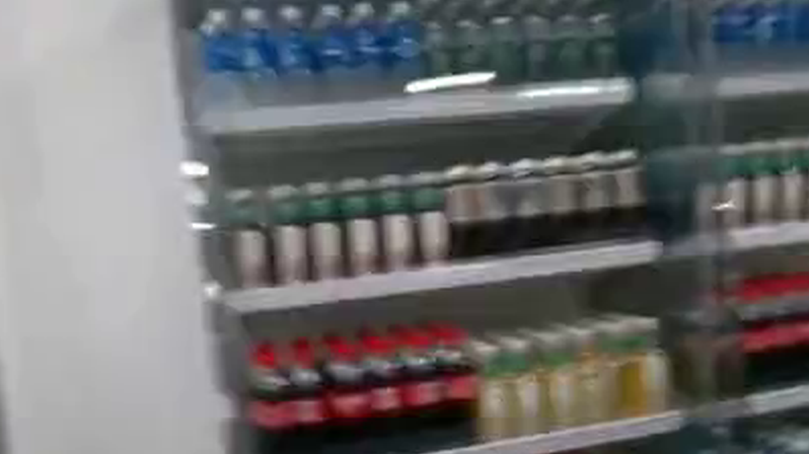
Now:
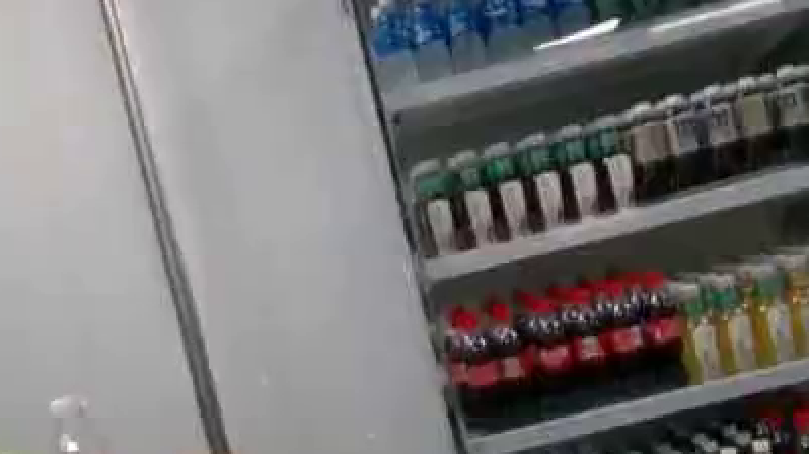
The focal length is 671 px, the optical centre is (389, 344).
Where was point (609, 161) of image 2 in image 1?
[423, 216]
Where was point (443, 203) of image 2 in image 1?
[256, 235]
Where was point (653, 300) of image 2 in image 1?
[454, 357]
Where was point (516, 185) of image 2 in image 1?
[333, 226]
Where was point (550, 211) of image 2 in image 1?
[364, 257]
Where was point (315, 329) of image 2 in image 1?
[122, 345]
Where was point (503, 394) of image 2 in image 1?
[296, 436]
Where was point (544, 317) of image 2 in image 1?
[348, 362]
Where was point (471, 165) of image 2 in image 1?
[288, 200]
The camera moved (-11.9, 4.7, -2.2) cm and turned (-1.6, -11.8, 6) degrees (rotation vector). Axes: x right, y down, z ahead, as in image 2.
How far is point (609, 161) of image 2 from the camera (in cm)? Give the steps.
Same point in image 1: (423, 216)
Lens distortion: small
Without the rotation = (423, 216) rotated by (1.6, 11.8, -6) degrees = (550, 182)
Shift in x = 550 - 609 = -59 px
Pixels from centre = 550 - 389 = 161 px
Depth = (focal length · move right - pixels from centre · move ahead) / shift = (671 · (-11.9) - 161 · (-2.2)) / (-59) = (-7984.9 - (-354.2)) / (-59) = -7630.7 / (-59) = 129.3 cm
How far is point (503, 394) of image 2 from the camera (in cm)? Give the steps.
Same point in image 1: (296, 436)
Lens distortion: small
Without the rotation = (296, 436) rotated by (1.6, 11.8, -6) degrees = (444, 418)
Shift in x = 444 - 503 = -59 px
Pixels from centre = 444 - 389 = 55 px
Depth = (focal length · move right - pixels from centre · move ahead) / shift = (671 · (-11.9) - 55 · (-2.2)) / (-59) = (-7984.9 - (-121)) / (-59) = -7863.9 / (-59) = 133.3 cm
